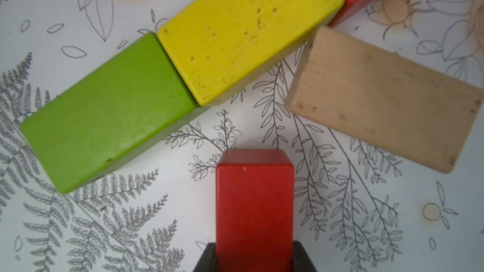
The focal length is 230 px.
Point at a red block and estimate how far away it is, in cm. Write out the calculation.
Position in the image: (255, 175)
Edges: (216, 235), (292, 236)
Span in pixels = sqrt((292 - 216)^2 + (236 - 235)^2) = 76 px
Physical span: about 2.8 cm
Depth = focal length * physical span / span in pixels = 230 * 2.8 / 76 = 8.5 cm
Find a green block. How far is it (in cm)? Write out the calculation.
Position in the image: (131, 103)
Edges: (40, 163), (177, 71)
Span in pixels = sqrt((177 - 40)^2 + (163 - 71)^2) = 165 px
Physical span: about 6.2 cm
Depth = focal length * physical span / span in pixels = 230 * 6.2 / 165 = 8.6 cm
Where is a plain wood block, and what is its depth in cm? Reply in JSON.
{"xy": [361, 90], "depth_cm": 7.9}
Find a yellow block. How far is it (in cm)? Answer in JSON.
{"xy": [266, 7], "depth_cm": 7.8}
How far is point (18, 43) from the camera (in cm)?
11.4
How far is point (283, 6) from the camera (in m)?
0.077
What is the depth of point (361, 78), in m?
0.078
